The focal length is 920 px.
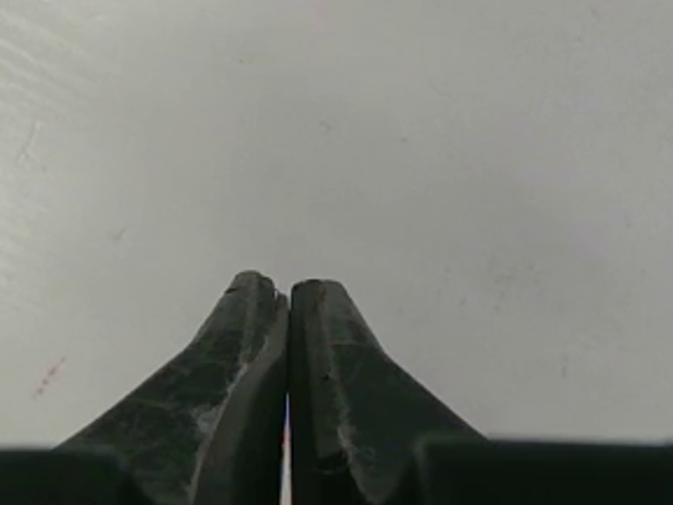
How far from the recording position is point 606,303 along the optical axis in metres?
0.31

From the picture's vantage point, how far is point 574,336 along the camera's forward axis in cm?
31.2

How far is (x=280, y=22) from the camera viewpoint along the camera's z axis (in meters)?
0.27

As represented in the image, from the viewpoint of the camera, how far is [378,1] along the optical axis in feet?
0.88

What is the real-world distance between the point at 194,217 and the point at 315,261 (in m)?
0.04

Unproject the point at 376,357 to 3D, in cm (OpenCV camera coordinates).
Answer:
(0.4, 1.2, 10.5)

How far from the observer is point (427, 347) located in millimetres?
302

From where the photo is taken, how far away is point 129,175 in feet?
0.88

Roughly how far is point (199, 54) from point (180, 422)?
19.4cm

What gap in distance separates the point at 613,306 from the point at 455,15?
11.2cm

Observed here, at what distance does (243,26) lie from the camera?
0.26 m

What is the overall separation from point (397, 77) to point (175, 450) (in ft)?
0.70

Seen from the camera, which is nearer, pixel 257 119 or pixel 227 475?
pixel 227 475

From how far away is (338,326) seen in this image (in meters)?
0.11

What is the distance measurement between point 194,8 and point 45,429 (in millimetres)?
137

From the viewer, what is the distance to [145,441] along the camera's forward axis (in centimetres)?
8.0

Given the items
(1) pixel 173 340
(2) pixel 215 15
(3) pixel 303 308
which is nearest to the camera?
(3) pixel 303 308

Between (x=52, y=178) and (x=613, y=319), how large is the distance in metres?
0.19

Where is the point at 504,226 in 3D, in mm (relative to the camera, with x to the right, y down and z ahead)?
(54, -9, 296)

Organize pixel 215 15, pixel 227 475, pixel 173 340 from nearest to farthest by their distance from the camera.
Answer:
pixel 227 475, pixel 215 15, pixel 173 340

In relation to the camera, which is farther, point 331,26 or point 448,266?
point 448,266

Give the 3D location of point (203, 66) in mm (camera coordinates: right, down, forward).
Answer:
(-39, -55, 264)

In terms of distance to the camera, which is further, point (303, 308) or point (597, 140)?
point (597, 140)
